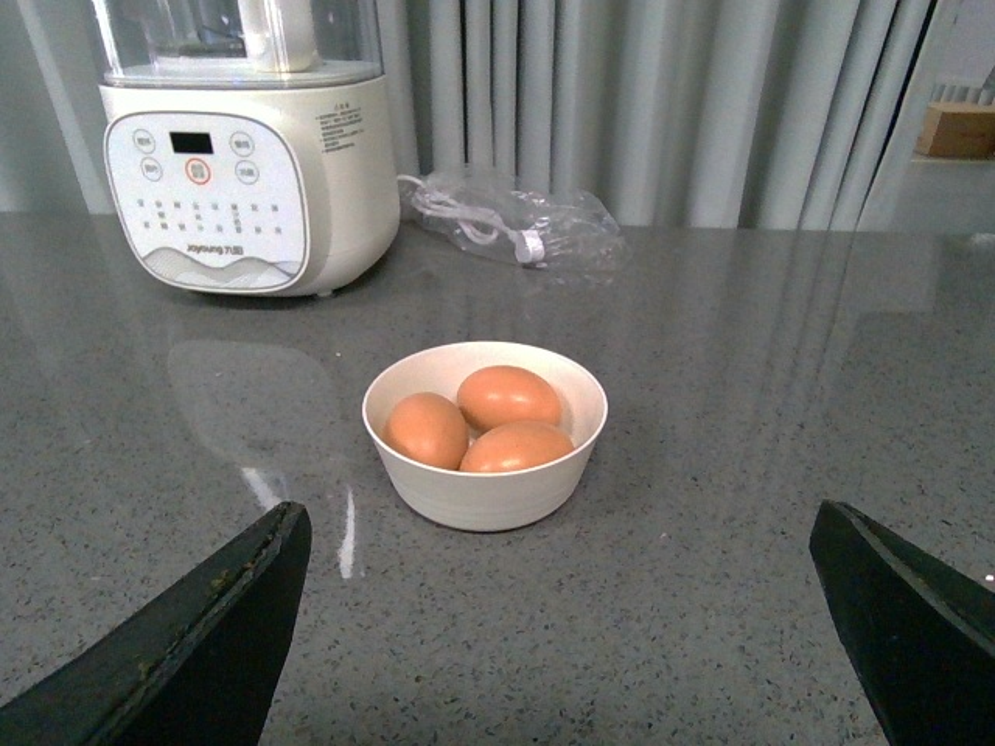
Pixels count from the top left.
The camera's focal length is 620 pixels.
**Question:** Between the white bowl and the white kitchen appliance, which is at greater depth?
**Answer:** white kitchen appliance

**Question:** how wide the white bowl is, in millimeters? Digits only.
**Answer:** 108

